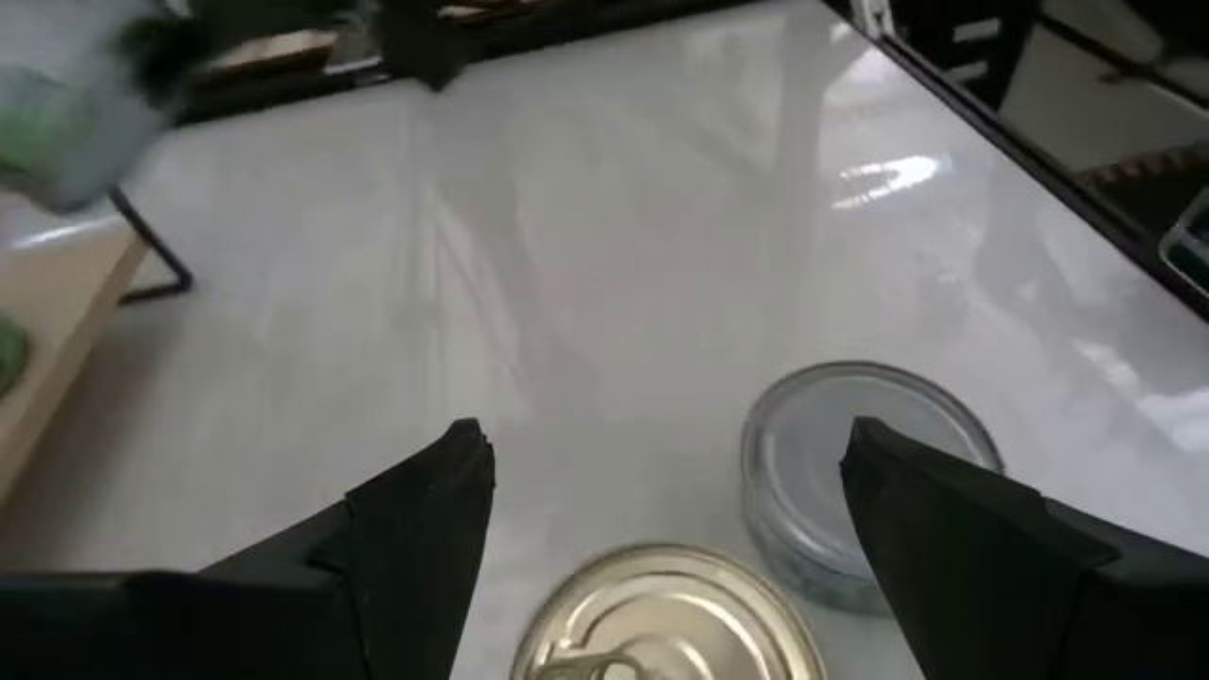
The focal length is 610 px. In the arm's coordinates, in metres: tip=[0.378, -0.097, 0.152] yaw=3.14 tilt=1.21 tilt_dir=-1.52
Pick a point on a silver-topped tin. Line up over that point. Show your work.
Silver-topped tin: at (809, 442)
Going straight down, the gripper lands at: (691, 655)
Error right in the picture: about 0.049 m
Error up in the picture: about 0.071 m
Picture right, in the arm's axes = (cos(yaw), sin(yaw)) = (cos(3.14), sin(3.14)) = (-1.000, 0.002)
Picture up, in the arm's axes = (-sin(yaw), cos(yaw)) = (-0.002, -1.000)
Move = error right * picture right + error up * picture up = 0.049 * (-1.000, 0.002) + 0.071 * (-0.002, -1.000) = (-0.049, -0.071) m
Goal = tip + move = (0.378, -0.097) + (-0.049, -0.071) = (0.329, -0.168) m
Length of the move = sqrt((-0.049)^2 + (-0.071)^2) = 0.086 m
Lined up to begin with (within 0.02 m)? 0.086 >= 0.02, so no
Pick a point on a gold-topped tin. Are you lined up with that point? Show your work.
Gold-topped tin: at (662, 614)
Going straight down, the gripper lands at: (691, 655)
Error right in the picture: about -0.007 m
Error up in the picture: about 0.012 m
Picture right, in the arm's axes = (cos(yaw), sin(yaw)) = (cos(3.14), sin(3.14)) = (-1.000, 0.002)
Picture up, in the arm's axes = (-sin(yaw), cos(yaw)) = (-0.002, -1.000)
Move = error right * picture right + error up * picture up = -0.007 * (-1.000, 0.002) + 0.012 * (-0.002, -1.000) = (0.007, -0.012) m
Goal = tip + move = (0.378, -0.097) + (0.007, -0.012) = (0.385, -0.109) m
Length of the move = sqrt(0.007^2 + (-0.012)^2) = 0.014 m
Lined up (within 0.02 m)? 0.014 < 0.02, so yes
